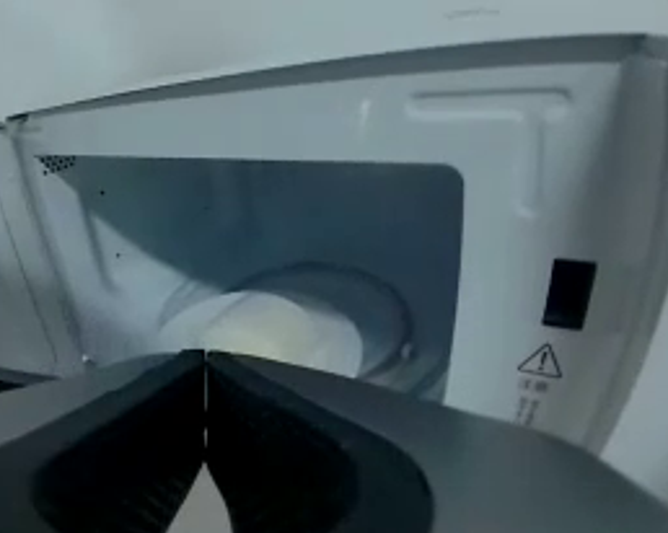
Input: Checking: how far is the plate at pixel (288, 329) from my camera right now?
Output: Its depth is about 27.8 cm.
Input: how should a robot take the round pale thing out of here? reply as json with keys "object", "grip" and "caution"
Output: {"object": "round pale dish-like item", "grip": "hold it gently by the rim and keep it level", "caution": "it may be hot, and avoid bumping the walls of the opening"}
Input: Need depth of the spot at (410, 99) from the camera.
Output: Around 10.2 cm.
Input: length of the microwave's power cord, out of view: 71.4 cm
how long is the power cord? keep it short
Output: 71.4 cm
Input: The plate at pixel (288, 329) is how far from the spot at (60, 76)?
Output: About 55.8 cm apart.
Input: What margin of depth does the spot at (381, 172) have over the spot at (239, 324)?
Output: 9.2 cm farther.
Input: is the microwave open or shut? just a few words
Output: it's open
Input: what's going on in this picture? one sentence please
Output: a dark gripper is in front of an open white microwave that has a round, pale dish-like item inside.
